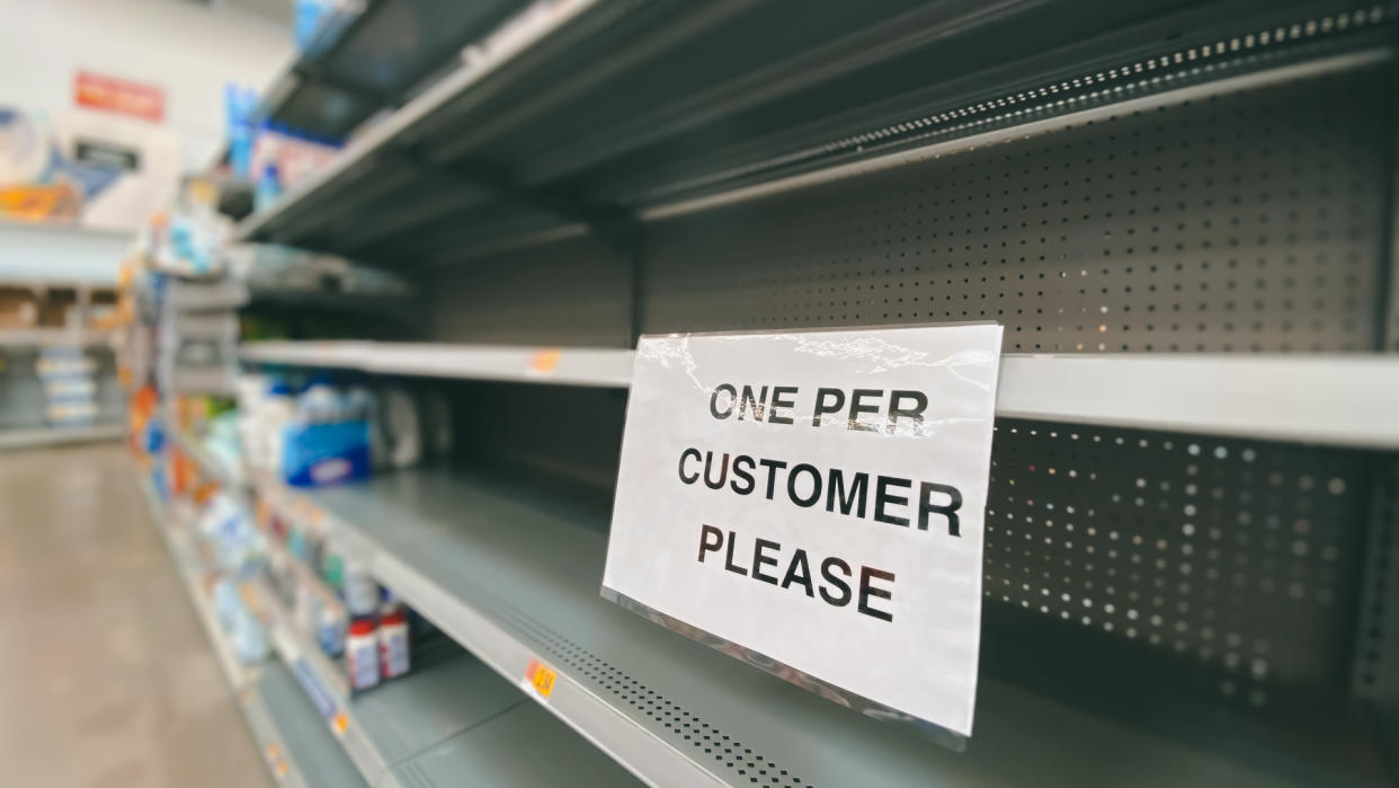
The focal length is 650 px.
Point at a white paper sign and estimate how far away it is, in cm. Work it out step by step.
Position in the image: (816, 504)
Edges: (636, 355), (978, 642)
Apparent span = sqrt((978 - 636)^2 + (642 - 355)^2) = 446 px
Physical span ≈ 30.8 cm
Distance from the camera = focal length * physical span / apparent span = 650 * 30.8 / 446 = 44.9 cm
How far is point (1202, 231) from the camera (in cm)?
55.5
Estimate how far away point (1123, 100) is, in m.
0.574
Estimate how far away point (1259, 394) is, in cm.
33.9
